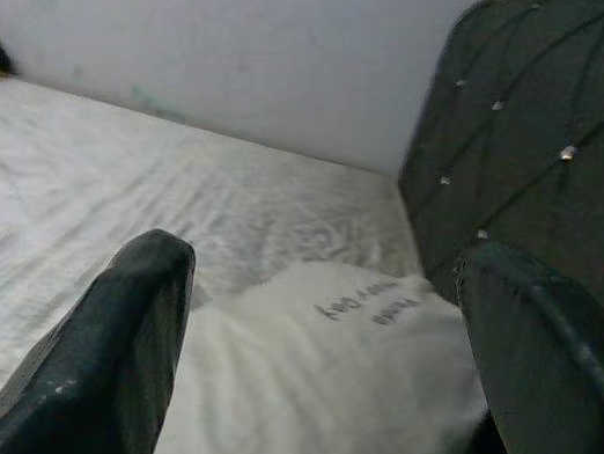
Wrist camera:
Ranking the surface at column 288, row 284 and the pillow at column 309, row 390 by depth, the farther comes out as the surface at column 288, row 284.
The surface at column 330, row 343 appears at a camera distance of 0.458 m.
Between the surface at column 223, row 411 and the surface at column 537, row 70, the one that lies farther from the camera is the surface at column 537, row 70.
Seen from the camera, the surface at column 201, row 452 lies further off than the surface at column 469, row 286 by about 0.232 m.
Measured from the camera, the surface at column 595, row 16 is 0.645 m away.
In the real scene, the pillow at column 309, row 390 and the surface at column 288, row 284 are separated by 0.217 m, point to point.
